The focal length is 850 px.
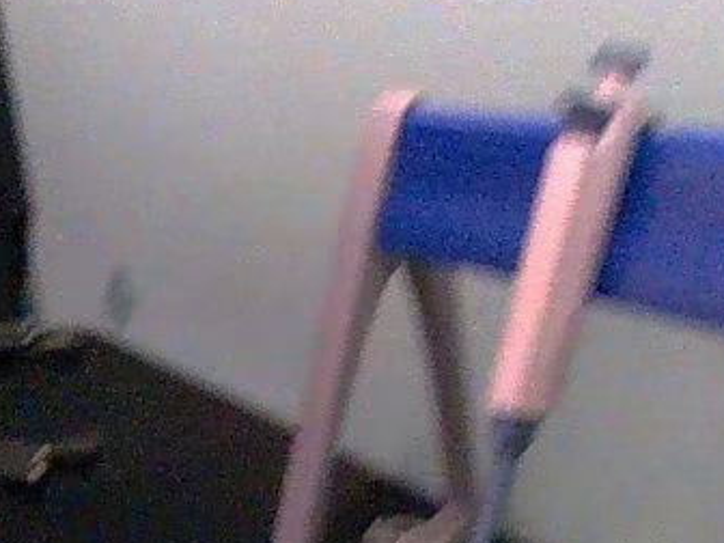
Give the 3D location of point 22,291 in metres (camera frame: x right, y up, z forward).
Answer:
(-0.406, -0.026, 1.017)

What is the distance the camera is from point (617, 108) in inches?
11.83

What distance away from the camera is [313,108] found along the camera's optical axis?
2.023 feet

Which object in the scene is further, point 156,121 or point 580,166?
point 156,121

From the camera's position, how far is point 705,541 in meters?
0.437

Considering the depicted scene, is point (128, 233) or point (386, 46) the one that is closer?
point (386, 46)

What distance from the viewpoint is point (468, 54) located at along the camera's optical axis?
0.511 meters

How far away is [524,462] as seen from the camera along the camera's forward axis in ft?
1.691

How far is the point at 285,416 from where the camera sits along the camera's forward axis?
0.694 meters

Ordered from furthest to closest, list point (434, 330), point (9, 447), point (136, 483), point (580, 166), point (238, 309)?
point (238, 309), point (136, 483), point (434, 330), point (9, 447), point (580, 166)

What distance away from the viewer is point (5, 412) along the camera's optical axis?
70.5 cm

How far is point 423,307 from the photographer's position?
18.00 inches

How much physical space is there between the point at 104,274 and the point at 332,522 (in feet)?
1.490

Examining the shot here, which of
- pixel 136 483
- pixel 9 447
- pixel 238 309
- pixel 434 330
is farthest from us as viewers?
pixel 238 309

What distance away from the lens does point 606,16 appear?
1.459 feet

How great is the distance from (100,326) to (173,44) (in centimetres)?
33.6

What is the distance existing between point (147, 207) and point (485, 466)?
43.0cm

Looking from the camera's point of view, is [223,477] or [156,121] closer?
[223,477]

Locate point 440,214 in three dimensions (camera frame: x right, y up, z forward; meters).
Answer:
(0.035, 0.025, 0.382)

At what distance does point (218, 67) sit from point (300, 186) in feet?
0.422

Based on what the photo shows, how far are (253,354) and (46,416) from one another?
0.179m

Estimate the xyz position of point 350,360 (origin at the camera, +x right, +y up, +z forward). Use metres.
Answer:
(-0.006, -0.043, 0.399)

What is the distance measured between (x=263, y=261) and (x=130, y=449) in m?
0.180
